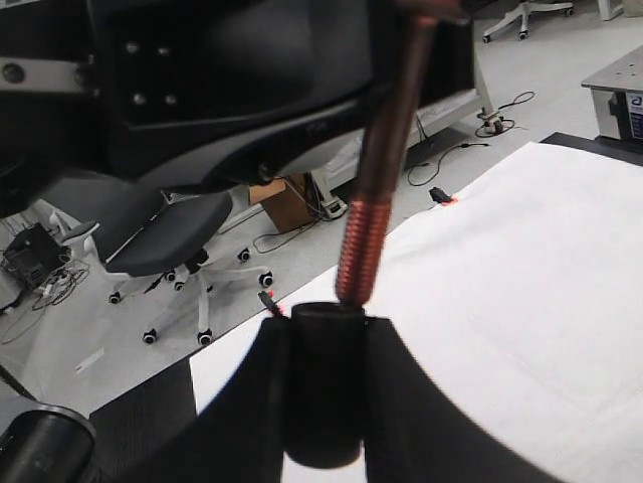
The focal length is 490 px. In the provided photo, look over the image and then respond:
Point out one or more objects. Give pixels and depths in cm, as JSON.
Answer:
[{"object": "sleeve", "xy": [325, 382], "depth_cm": 10.6}]

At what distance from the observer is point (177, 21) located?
0.306ft

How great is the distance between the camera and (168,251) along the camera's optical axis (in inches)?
77.14

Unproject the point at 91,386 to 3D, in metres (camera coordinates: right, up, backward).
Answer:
(-1.043, -0.745, -2.200)

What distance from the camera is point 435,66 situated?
93mm

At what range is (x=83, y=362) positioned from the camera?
2.428 m

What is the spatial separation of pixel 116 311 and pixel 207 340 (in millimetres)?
970

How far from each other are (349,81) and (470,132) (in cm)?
269.8

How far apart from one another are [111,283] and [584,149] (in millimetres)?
3041

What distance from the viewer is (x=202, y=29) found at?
0.307 feet

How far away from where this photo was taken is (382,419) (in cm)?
8.8

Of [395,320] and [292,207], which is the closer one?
[395,320]

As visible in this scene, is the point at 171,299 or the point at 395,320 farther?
the point at 171,299

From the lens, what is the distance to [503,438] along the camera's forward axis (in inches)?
15.36

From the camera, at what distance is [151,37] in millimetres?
96

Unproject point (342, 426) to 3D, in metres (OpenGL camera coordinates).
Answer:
(0.003, -0.044, -0.106)

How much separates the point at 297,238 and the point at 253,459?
2.444 meters

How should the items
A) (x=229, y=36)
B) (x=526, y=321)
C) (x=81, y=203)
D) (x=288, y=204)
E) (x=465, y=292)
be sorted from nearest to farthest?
1. (x=229, y=36)
2. (x=526, y=321)
3. (x=465, y=292)
4. (x=81, y=203)
5. (x=288, y=204)
